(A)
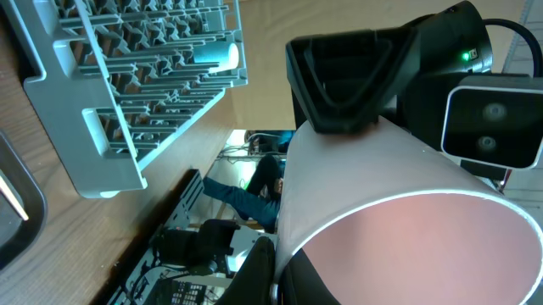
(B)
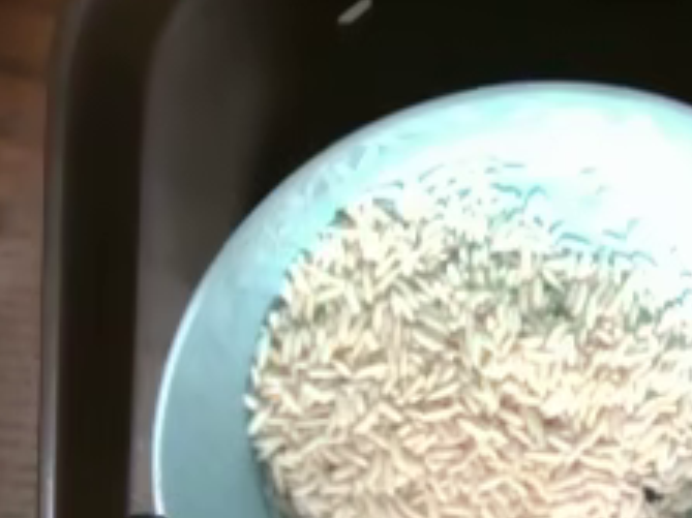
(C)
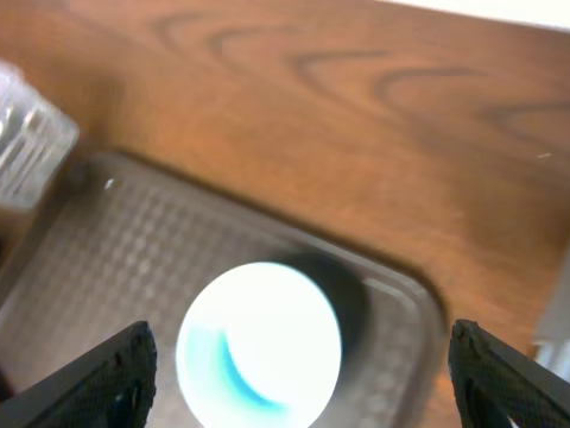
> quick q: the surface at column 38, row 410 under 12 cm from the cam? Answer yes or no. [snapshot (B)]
No
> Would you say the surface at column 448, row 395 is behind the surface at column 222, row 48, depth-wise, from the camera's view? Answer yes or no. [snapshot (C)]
No
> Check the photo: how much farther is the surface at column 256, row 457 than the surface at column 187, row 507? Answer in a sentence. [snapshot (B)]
Along the optical axis, the surface at column 256, row 457 is offset behind the surface at column 187, row 507 by 2.8 cm.
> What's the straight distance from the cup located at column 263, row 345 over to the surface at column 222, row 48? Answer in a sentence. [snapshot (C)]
The straight-line distance between the cup located at column 263, row 345 and the surface at column 222, row 48 is 32.2 cm.
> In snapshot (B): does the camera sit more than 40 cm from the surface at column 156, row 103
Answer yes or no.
No
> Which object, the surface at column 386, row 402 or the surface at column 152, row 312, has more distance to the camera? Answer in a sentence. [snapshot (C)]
Between the surface at column 386, row 402 and the surface at column 152, row 312, the one lying at greater depth is the surface at column 152, row 312.
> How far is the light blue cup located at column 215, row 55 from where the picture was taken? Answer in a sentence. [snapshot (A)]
The light blue cup located at column 215, row 55 lies at roughly 60.2 cm from the camera.
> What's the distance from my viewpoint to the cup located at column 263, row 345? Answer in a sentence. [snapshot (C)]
The estimated depth of the cup located at column 263, row 345 from the camera is 31.9 cm.
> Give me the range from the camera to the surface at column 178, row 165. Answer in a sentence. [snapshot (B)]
The z-distance from the camera to the surface at column 178, row 165 is 19.7 cm.
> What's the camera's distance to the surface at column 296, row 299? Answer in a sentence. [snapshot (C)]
The surface at column 296, row 299 sits 31.3 cm from the camera.
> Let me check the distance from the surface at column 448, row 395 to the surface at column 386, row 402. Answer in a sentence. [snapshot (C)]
The vector from the surface at column 448, row 395 to the surface at column 386, row 402 has a length of 4.5 cm.
